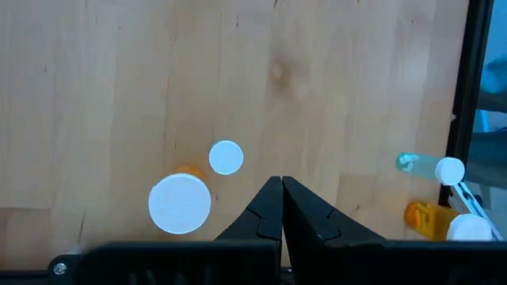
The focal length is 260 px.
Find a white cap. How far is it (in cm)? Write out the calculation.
Position in the image: (178, 199)
Opposite edges: (148, 203), (210, 203)
Apparent size = 210 − 148 = 62 px
Physical size ≈ 4.5 cm
Depth = focal length × physical size / apparent size = 260 × 4.5 / 62 = 18.9 cm
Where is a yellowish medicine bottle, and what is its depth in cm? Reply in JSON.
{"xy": [444, 225], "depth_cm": 25.8}
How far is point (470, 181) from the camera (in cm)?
32.6
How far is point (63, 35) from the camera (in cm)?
22.1
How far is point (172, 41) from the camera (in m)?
0.239
